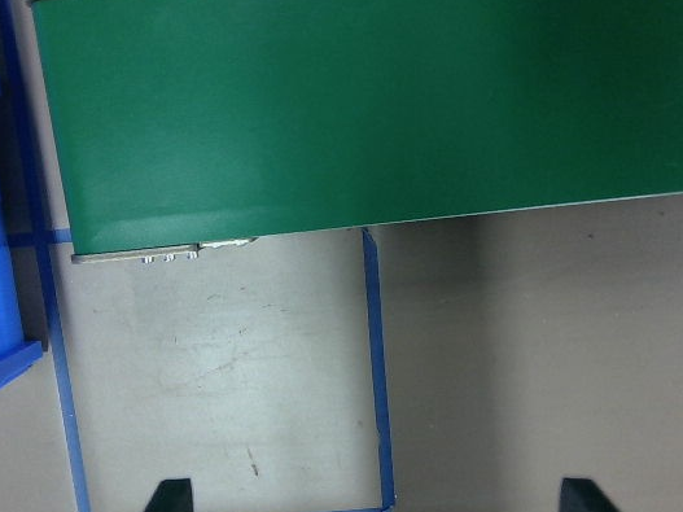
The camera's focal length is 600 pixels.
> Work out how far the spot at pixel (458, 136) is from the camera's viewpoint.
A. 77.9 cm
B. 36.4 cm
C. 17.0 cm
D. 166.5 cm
B. 36.4 cm
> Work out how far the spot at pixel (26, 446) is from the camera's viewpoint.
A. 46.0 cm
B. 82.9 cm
A. 46.0 cm
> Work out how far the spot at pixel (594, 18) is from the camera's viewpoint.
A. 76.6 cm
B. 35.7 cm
B. 35.7 cm
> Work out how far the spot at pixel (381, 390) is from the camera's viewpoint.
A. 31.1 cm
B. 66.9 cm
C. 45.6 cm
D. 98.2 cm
C. 45.6 cm
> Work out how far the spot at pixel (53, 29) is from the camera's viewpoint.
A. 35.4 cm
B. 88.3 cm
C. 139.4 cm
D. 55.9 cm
A. 35.4 cm
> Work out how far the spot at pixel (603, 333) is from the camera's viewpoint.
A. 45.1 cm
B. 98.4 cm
A. 45.1 cm
